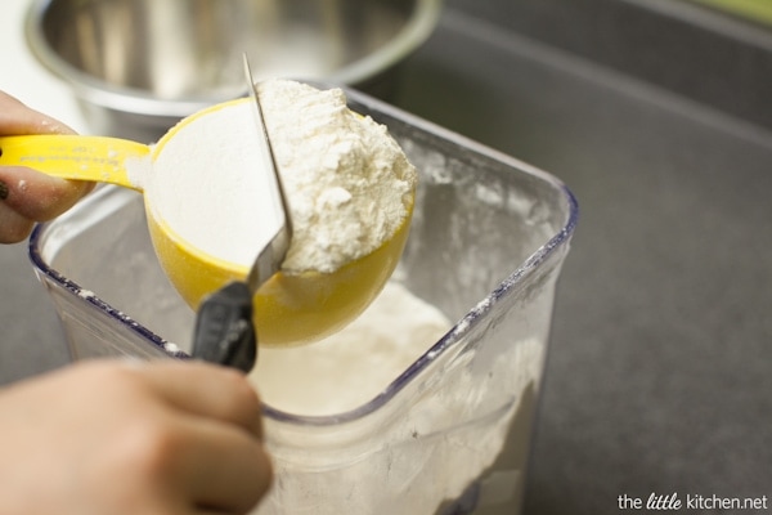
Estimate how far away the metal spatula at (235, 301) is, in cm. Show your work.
Opposite edges: (245, 53), (191, 355)
Actual size ≈ 9.9 cm
Apparent size = sqrt((245 - 191)^2 + (355 - 53)^2) = 307 px
Focal length ≈ 920 px
Distance = focal length * actual size / apparent size = 920 * 9.9 / 307 = 29.7 cm
